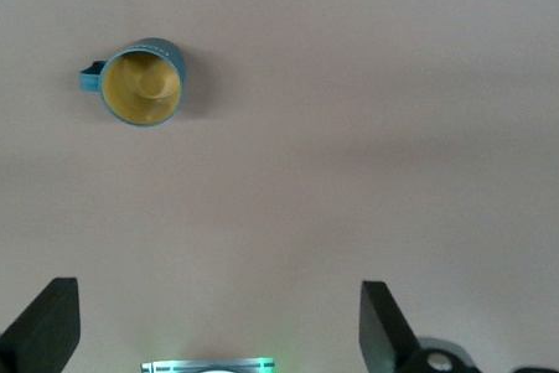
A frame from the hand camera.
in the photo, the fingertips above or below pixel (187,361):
Above.
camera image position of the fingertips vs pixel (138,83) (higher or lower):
Lower.
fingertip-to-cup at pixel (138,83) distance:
43.9cm.
